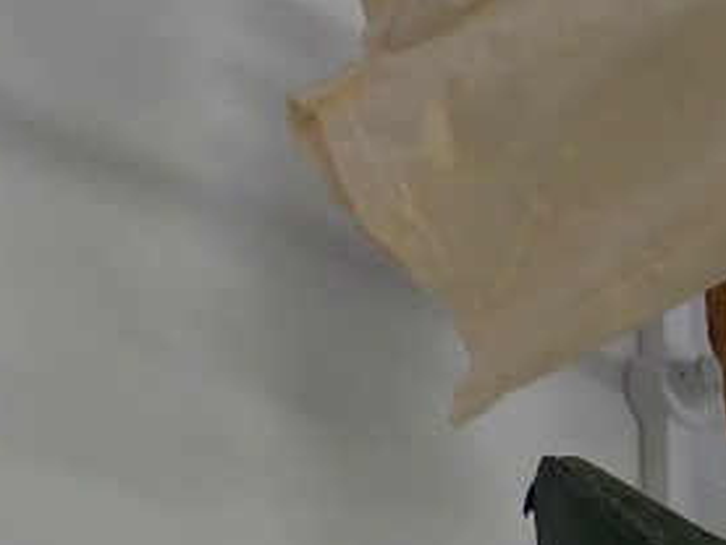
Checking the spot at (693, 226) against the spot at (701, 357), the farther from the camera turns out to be the spot at (701, 357).
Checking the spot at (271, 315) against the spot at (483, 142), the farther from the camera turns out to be the spot at (271, 315).
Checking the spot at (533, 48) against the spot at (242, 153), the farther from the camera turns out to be the spot at (242, 153).
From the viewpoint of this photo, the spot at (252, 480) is 0.482 metres away.
